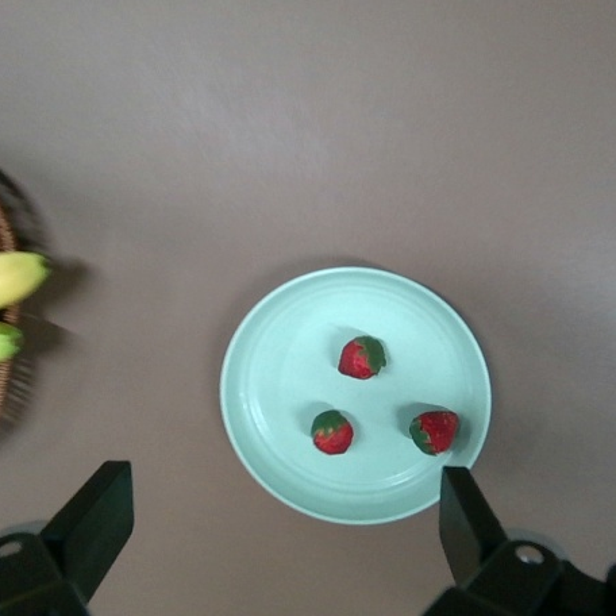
Input: 0.3 m forward along the gripper axis — would that still leave it short of the plate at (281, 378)?
Output: No
Input: how far till the fingertips are even with the small red strawberry at (332, 432)
(Unit: m)
Output: 0.22
Input: gripper has to go right for the small red strawberry at (332, 432)?
Output: Yes
